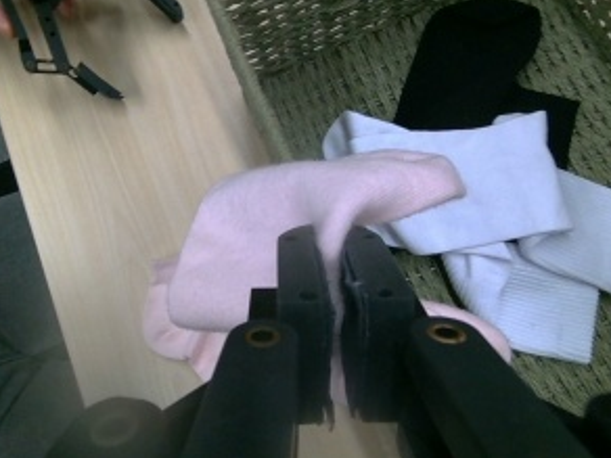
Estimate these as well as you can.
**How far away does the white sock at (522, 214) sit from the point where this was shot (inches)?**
11

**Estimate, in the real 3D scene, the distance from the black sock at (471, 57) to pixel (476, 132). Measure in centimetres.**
6

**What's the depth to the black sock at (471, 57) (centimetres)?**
33

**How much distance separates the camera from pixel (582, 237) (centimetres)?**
30

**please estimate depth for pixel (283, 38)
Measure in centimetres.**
32

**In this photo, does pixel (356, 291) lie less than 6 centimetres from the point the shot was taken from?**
No.

